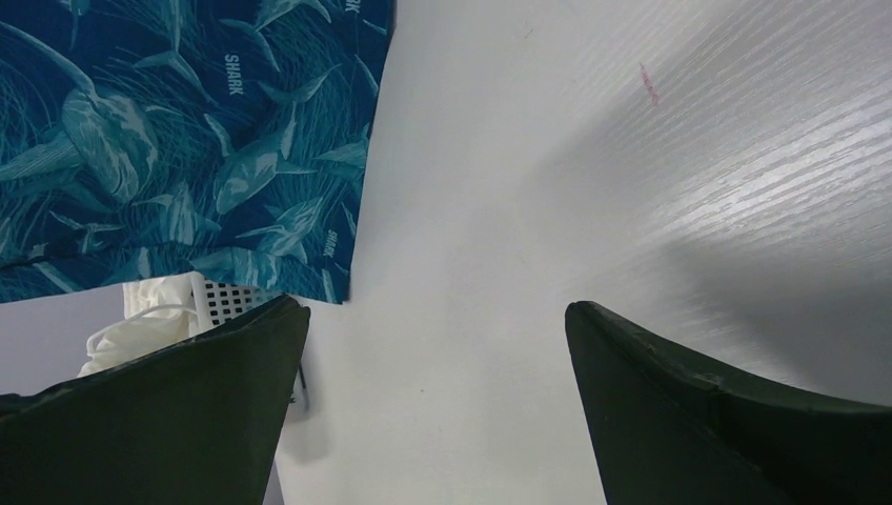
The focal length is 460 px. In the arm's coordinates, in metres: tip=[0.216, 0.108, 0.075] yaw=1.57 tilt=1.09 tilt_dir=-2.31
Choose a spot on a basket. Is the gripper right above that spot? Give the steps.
Basket: at (224, 300)
Going straight down, the gripper lands at: (583, 270)
Error right in the picture ≈ -0.422 m
Error up in the picture ≈ -0.123 m
Picture right, in the arm's axes = (cos(yaw), sin(yaw)) = (cos(1.57), sin(1.57)) = (0.001, 1.000)
Picture up, in the arm's axes = (-sin(yaw), cos(yaw)) = (-1.000, 0.001)
Move = error right · picture right + error up · picture up = -0.422 · (0.001, 1.000) + (-0.123) · (-1.000, 0.001) = (0.123, -0.422) m
Target = tip + move = (0.216, 0.108) + (0.123, -0.422) = (0.339, -0.314) m
Length of the move = √(0.123² + (-0.422)²) = 0.440 m
Lined up (within 0.02 m)? 0.440 ≥ 0.02, so no
